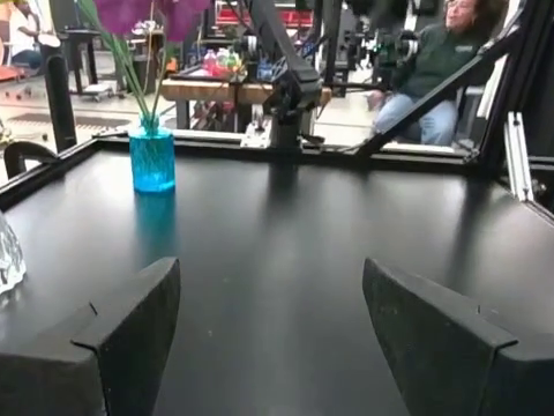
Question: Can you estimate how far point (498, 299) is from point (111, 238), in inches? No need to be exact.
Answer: 16 inches.

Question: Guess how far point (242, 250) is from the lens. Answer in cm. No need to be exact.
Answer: 41 centimeters.

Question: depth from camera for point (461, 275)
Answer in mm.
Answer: 404 millimeters.

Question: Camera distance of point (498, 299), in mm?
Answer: 370 millimeters.

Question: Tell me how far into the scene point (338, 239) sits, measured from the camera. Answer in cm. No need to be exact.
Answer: 45 centimeters.

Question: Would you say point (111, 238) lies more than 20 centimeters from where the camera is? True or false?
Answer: True.

